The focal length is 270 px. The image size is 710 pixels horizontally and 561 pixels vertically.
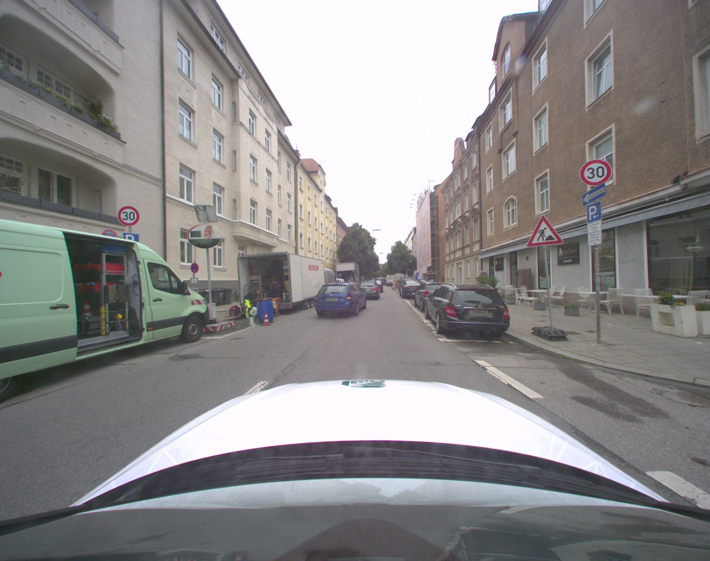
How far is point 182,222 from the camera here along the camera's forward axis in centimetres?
1462

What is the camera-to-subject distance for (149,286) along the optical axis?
19.6 feet

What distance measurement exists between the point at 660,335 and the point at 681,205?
3.81 meters

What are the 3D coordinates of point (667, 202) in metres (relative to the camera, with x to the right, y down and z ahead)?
(8.81, -2.18, 7.62)

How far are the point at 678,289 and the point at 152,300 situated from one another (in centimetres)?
1435

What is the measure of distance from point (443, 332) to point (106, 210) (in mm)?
14273

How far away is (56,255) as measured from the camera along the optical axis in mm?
4319

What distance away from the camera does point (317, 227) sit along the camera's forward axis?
43.0 m

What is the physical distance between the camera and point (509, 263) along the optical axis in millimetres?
18498

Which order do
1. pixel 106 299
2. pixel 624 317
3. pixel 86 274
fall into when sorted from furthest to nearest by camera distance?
pixel 624 317
pixel 106 299
pixel 86 274

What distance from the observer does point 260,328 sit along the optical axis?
900 cm

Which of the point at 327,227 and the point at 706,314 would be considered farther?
the point at 327,227

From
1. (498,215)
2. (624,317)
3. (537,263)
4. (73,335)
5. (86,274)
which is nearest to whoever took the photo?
(73,335)

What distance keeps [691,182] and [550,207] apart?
6803 mm

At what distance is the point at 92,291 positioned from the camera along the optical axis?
5.42m

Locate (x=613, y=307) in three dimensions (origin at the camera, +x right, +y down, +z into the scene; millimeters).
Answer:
(9313, 1037, 9758)

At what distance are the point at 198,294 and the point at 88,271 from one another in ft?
7.81

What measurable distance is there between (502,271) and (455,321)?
1492 centimetres

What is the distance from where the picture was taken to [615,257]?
9562 mm

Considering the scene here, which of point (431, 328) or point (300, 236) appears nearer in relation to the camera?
point (431, 328)

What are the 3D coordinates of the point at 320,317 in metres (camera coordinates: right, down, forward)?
(-1.64, 1.57, 10.92)

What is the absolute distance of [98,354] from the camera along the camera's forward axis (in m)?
4.93

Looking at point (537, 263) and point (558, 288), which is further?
point (537, 263)
